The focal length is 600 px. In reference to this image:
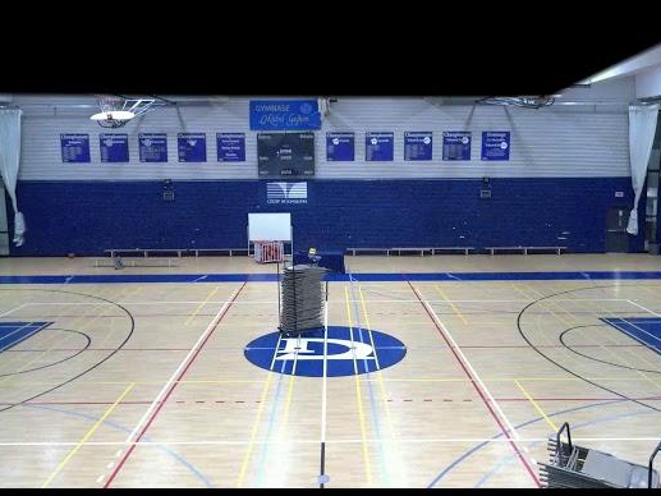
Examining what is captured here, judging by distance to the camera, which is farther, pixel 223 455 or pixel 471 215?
pixel 471 215

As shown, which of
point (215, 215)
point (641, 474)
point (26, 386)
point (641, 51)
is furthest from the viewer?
point (215, 215)

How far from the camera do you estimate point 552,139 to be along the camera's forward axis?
24.8 m

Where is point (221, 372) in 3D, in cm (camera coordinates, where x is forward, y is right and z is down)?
(1154, -210, 241)

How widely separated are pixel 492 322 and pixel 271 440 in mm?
7971

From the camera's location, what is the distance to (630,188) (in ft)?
81.8

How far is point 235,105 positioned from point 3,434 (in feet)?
58.3

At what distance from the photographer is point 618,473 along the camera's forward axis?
5876 mm

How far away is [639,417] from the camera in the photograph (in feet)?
31.1

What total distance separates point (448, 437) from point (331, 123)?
57.8ft

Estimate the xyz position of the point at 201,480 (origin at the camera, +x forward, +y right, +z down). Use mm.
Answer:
(7489, -1622, 2915)

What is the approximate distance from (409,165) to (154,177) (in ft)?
34.7

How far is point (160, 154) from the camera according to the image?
2464 centimetres

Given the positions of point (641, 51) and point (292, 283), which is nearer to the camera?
point (641, 51)

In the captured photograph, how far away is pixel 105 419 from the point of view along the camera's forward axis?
9.43 meters

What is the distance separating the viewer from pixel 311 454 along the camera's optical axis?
823cm

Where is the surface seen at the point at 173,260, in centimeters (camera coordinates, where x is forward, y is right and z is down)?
(2436, -639, 49)

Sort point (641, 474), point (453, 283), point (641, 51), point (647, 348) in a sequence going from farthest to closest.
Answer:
point (453, 283) → point (647, 348) → point (641, 474) → point (641, 51)

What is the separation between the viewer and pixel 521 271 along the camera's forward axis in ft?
70.8

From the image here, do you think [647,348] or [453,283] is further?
[453,283]

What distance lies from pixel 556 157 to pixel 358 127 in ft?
27.3

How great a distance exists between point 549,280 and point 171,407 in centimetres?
1425

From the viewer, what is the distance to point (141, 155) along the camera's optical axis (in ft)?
80.9
